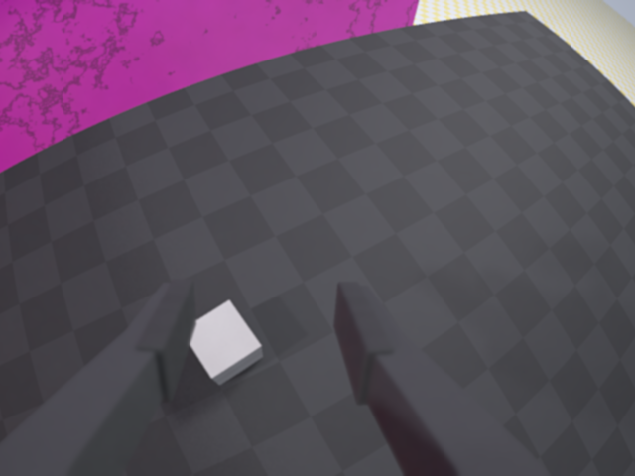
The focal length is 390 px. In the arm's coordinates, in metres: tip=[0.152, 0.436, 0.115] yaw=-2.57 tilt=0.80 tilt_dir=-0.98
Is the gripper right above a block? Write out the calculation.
Block: at (224, 343)
Going straight down, the gripper lands at: (269, 376)
Gap right in the picture ≈ -0.025 m
Gap up in the picture ≈ 0.013 m
Picture right, in the arm's axes = (cos(yaw), sin(yaw)) = (cos(-2.57), sin(-2.57)) = (-0.841, -0.541)
Picture up, in the arm's axes = (-sin(yaw), cos(yaw)) = (0.541, -0.841)
Move = gap right * picture right + gap up * picture up = -0.025 * (-0.841, -0.541) + 0.013 * (0.541, -0.841) = (0.028, 0.003) m
Goal = tip + move = (0.152, 0.436) + (0.028, 0.003) = (0.180, 0.439) m
Length of the move = sqrt(0.028^2 + 0.003^2) = 0.028 m
Lined up (within 0.02 m)? 0.028 >= 0.02, so no
